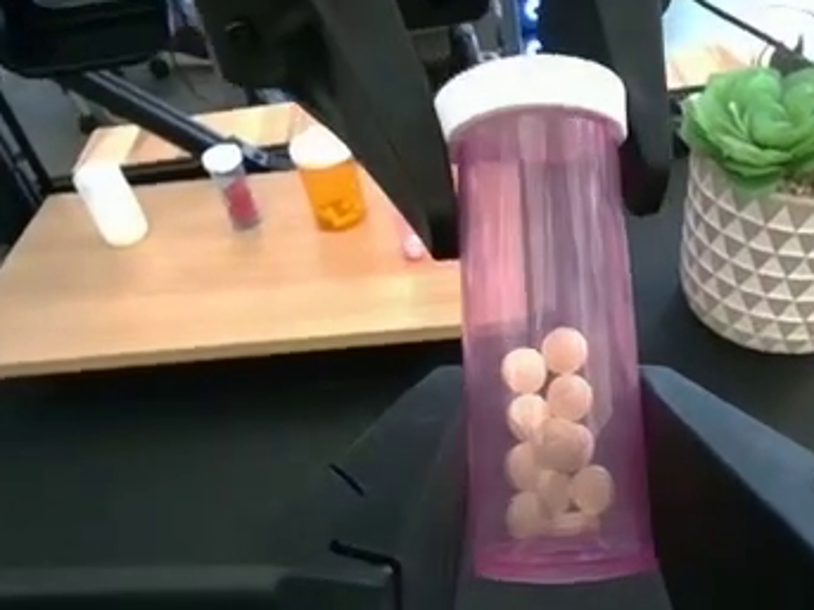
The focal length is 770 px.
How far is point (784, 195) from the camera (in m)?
0.423
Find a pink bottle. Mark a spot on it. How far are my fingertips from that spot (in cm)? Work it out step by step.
Where the fingertips would meet: at (568, 410), depth ≈ 10.9 cm
Pink bottle: at (532, 107), depth ≈ 9.9 cm
Ahead = object depth - fingertip depth = 9.9 - 10.9 = -1.0 cm
Right of the fingertips ≈ -0.6 cm
Down from the fingertips ≈ -4.0 cm
Straight-line distance = sqrt(ahead^2 + right^2 + down^2) = sqrt((-1.0)^2 + (-0.6)^2 + (-4.0)^2) = 4.2 cm
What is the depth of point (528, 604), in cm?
39.7
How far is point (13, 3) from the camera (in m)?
0.154
